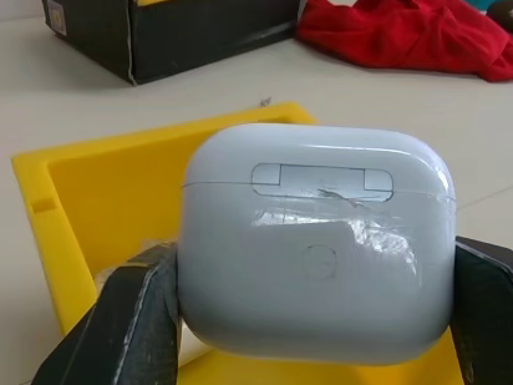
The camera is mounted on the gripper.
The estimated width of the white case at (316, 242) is 0.050 m.
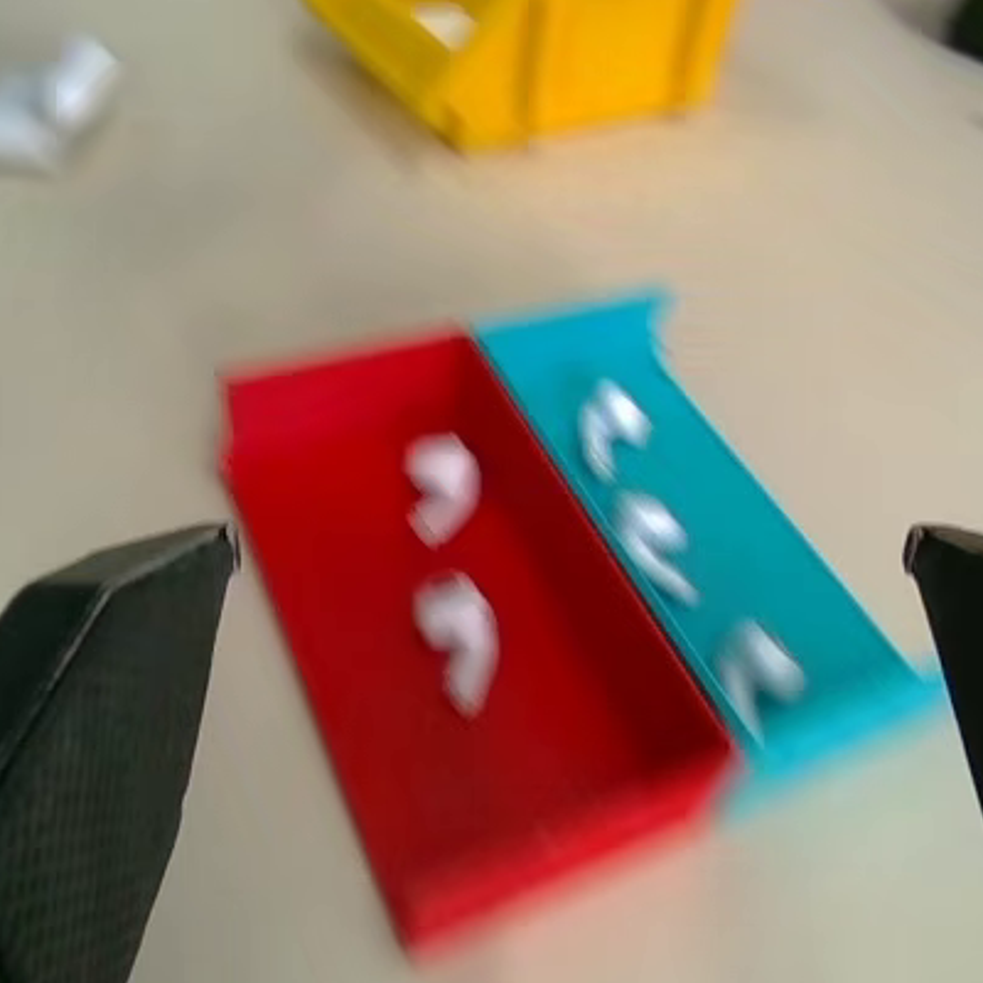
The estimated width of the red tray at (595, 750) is 0.079 m.
